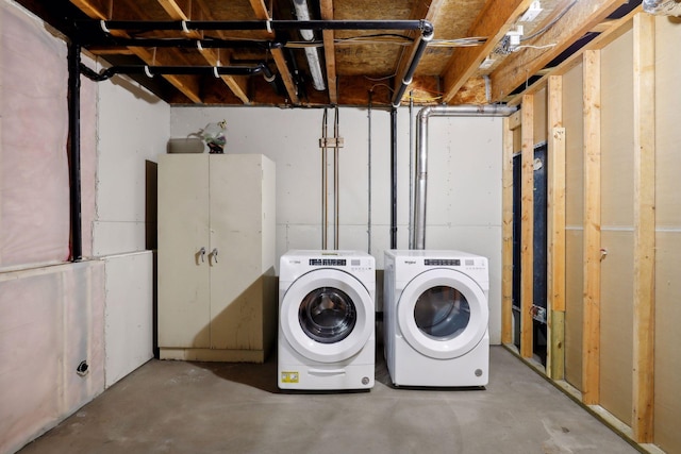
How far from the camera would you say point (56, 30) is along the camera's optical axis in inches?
79.0

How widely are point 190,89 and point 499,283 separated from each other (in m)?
3.31

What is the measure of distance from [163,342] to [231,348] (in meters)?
0.55

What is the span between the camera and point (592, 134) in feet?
6.97

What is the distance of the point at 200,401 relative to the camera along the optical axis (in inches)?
87.5

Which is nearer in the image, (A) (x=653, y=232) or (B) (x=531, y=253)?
(A) (x=653, y=232)

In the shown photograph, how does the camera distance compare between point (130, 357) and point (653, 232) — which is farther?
point (130, 357)

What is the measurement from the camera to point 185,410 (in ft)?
6.93

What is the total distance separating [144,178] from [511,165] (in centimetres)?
324

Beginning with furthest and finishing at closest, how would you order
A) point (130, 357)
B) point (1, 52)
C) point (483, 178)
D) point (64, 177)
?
point (483, 178), point (130, 357), point (64, 177), point (1, 52)

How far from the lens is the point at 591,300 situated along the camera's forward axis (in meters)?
2.13

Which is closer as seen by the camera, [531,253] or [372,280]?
[372,280]

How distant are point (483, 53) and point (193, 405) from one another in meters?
2.97

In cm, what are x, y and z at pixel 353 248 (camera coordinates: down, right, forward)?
(20, 13, 332)

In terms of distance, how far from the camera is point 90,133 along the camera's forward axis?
229 cm

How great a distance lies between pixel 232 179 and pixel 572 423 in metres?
2.77

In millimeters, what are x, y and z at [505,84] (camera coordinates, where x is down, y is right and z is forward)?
(-1219, 1415, 2969)

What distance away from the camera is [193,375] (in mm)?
2580

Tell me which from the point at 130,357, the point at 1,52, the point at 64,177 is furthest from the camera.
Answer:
the point at 130,357

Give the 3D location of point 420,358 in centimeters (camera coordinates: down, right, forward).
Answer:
(89, 54, 234)

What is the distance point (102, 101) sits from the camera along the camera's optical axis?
2.38m

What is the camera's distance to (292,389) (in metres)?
2.35

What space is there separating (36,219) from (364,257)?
1.89 m
